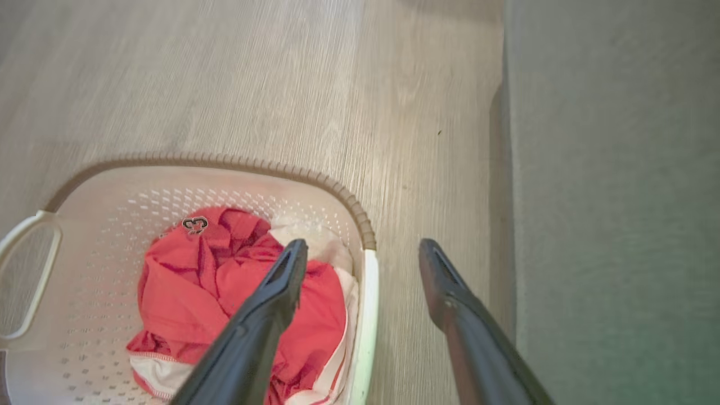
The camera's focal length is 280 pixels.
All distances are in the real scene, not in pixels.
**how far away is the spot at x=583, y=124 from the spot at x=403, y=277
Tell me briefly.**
Roughly 24.1 cm.

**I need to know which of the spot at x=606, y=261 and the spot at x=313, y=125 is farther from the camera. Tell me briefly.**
The spot at x=313, y=125, by depth.

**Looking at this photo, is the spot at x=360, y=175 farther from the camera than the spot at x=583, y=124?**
Yes

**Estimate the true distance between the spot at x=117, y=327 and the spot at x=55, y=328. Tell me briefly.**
I'd say 5.5 cm.

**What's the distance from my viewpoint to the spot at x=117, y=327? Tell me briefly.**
It's 28.8 cm away.

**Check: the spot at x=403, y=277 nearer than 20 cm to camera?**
No

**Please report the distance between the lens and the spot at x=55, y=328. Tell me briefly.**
Estimated at 24.0 cm.

